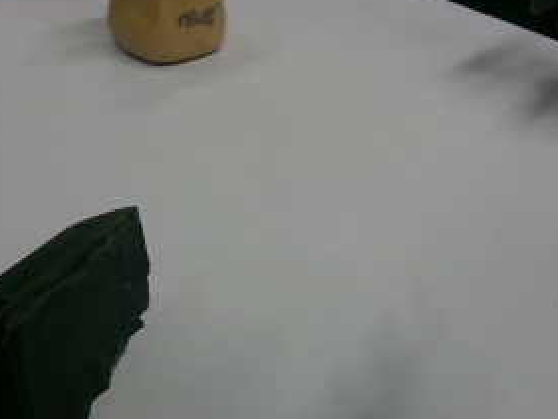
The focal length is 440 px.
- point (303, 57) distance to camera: 0.366 m
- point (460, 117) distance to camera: 0.329 m
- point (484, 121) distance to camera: 0.331 m
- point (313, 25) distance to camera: 0.427 m
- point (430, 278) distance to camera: 0.203 m
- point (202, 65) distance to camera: 0.331 m
